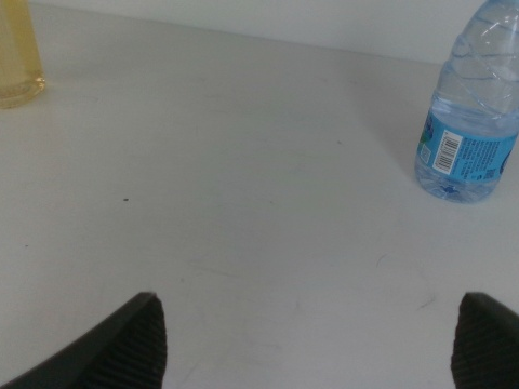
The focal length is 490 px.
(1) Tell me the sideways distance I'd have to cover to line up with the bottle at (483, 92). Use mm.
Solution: Roughly 122 millimeters to the right for the bottle at (483, 92).
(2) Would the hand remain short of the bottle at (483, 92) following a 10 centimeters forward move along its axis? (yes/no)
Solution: yes
